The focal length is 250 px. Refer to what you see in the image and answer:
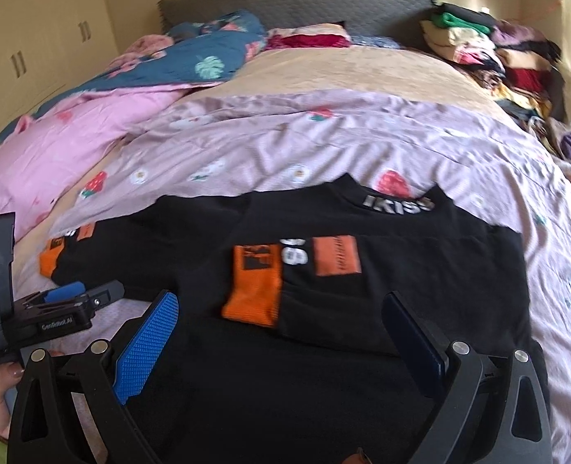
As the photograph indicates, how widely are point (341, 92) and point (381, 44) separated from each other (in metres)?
1.24

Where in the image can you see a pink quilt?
(56,151)

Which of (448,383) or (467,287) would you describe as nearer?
(448,383)

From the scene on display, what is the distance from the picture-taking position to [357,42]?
1213 mm

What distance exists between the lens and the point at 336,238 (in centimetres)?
26.0

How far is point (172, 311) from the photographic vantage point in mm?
106

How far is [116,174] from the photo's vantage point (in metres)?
0.43

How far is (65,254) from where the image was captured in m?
0.29

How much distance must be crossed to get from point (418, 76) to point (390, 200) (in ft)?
2.73

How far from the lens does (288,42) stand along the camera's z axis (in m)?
1.20

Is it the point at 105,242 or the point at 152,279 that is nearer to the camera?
the point at 152,279

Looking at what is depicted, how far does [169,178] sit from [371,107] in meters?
0.44

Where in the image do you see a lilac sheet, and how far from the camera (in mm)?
(323, 143), 410 mm

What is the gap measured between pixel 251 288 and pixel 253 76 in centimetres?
86.9

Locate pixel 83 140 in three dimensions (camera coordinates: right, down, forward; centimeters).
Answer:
(-52.5, -23.3, 46.7)

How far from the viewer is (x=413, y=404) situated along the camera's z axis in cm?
15.0

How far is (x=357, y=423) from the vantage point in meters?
0.15

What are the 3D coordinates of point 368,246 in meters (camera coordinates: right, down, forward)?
(0.087, 0.016, 0.254)
